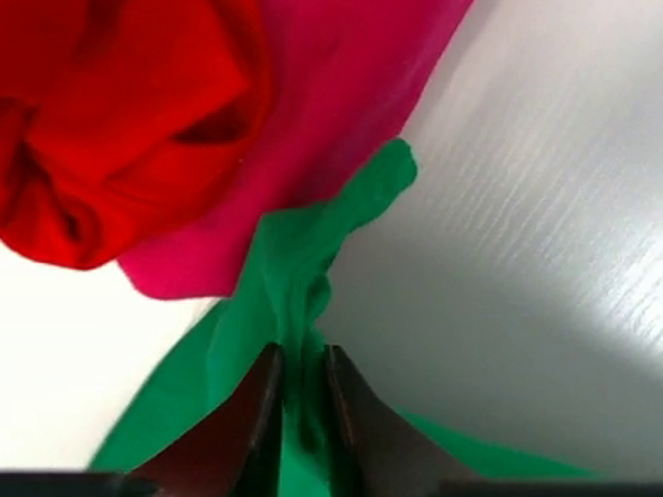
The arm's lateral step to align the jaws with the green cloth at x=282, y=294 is 0.4 cm to the left.
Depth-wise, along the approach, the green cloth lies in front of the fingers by 0.9 cm.
